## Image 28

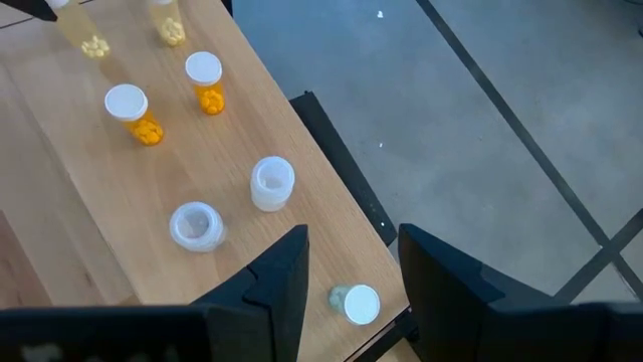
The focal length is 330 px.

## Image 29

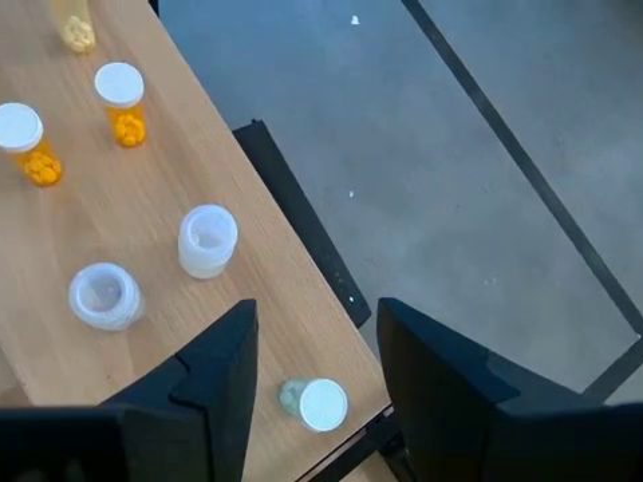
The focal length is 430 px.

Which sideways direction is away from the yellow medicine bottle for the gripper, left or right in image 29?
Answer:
right
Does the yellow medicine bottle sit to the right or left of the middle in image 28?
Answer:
left
